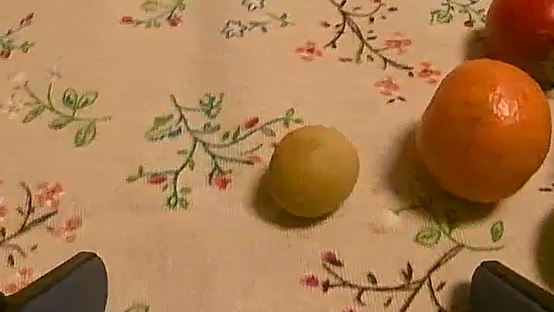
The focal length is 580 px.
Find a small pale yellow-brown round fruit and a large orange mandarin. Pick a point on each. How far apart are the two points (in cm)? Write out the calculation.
Small pale yellow-brown round fruit: at (312, 171), depth ~ 15.6 cm
Large orange mandarin: at (484, 131), depth ~ 14.8 cm
Difference across the image ~ 4.7 cm
Depth difference = 15.6 - 14.8 = 0.8 cm
Distance = sqrt(difference across the image**2 + depth difference**2) = sqrt(4.7**2 + 0.8**2) = 4.8 cm
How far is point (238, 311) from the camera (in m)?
0.147
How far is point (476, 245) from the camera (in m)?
0.161
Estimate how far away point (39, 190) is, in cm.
17.0
